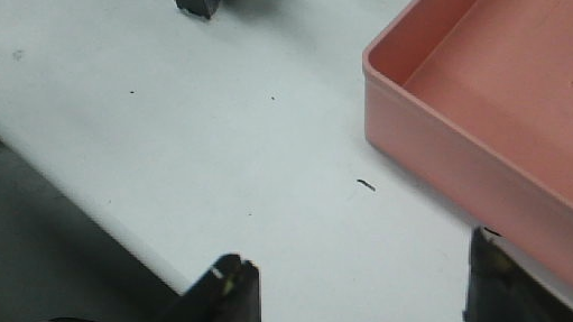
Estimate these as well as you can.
How far should you strafe to line up with the pink bin at pixel (541, 84) in centimeters?
15.2 right
How far forward of the tool tip is the pink bin at pixel (541, 84), along the tool axis in centimeters? Digits only.
34.6
